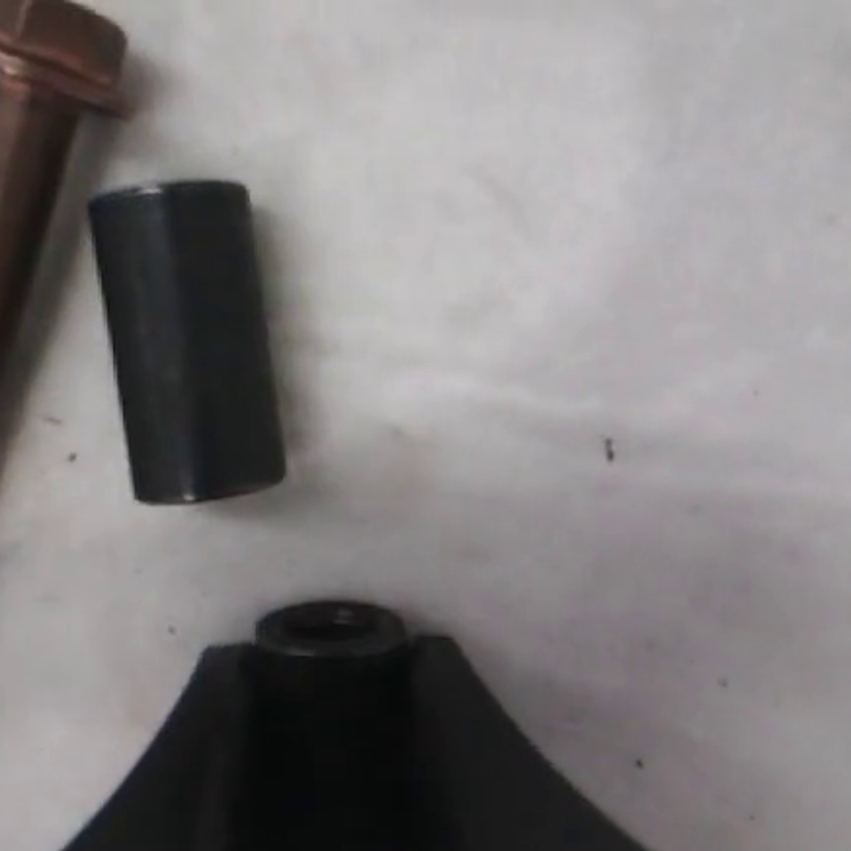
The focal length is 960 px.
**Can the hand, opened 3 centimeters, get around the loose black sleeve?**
Yes

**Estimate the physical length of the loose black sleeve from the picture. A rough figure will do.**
About 3 centimeters

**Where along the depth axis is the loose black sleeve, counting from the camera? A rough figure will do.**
About 10 centimeters

